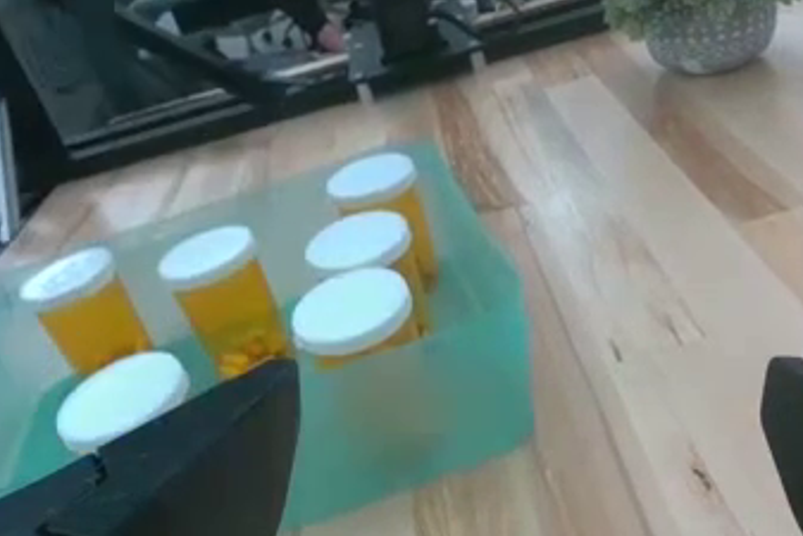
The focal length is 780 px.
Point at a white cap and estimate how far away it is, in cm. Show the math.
Position in the image: (353, 308)
Edge pixels: (295, 332), (410, 293)
Apparent span = √((410 - 295)² + (332 - 293)²) = 121 px
True span ≈ 4.2 cm
Depth = focal length · true span / apparent span = 780 · 4.2 / 121 = 27.1 cm
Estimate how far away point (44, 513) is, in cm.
6.3
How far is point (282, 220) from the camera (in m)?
0.40
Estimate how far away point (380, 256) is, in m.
0.31
